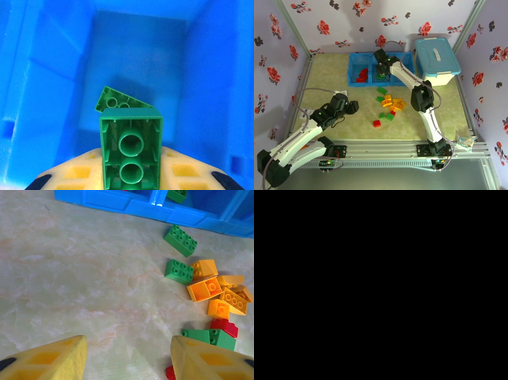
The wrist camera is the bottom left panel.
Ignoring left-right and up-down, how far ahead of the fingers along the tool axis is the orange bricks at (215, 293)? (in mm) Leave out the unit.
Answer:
165
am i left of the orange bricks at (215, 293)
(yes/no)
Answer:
yes
